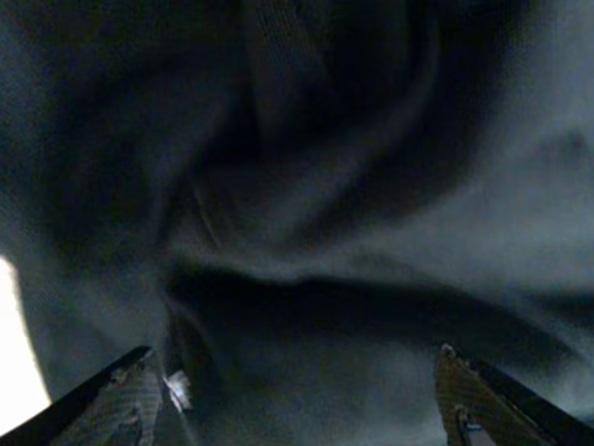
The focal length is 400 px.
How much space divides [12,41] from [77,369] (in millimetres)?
105

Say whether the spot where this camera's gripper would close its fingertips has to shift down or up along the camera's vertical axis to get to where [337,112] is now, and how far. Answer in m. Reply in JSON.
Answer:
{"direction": "up", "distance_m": 0.068}

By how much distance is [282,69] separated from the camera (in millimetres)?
116

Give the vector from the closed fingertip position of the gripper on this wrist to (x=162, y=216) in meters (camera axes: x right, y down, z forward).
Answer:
(-0.041, -0.036, 0.030)

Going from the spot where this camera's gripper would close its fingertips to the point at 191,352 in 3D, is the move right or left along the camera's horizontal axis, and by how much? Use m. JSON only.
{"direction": "left", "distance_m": 0.036}

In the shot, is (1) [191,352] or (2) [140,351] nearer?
(2) [140,351]

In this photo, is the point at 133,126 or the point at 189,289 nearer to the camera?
the point at 133,126

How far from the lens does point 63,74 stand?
0.346 ft

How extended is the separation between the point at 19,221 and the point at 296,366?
10.3 centimetres

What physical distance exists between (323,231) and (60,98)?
3.36 inches

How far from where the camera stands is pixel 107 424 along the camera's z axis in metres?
0.077

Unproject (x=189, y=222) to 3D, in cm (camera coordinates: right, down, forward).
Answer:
(-3.3, 0.0, 12.6)

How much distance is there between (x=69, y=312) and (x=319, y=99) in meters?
0.106

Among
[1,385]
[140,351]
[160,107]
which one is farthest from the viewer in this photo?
[1,385]

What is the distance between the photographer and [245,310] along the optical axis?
0.474 ft

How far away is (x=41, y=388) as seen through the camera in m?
0.140

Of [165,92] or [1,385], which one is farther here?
[1,385]

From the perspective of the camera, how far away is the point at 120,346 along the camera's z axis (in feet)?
0.457

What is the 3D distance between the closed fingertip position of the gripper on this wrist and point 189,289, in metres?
0.056

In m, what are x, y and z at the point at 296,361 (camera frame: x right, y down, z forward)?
(0.000, 0.051, 0.150)

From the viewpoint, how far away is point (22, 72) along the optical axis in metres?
0.103

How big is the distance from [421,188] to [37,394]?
0.496 feet

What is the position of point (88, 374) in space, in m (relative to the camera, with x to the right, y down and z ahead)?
(-0.074, 0.054, 0.142)

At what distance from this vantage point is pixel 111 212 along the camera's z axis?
123 mm

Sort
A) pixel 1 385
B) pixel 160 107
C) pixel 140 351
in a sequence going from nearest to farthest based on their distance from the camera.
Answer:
pixel 140 351 → pixel 160 107 → pixel 1 385

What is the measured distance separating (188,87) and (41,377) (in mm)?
111

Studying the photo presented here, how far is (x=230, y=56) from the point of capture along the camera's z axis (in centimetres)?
11.3
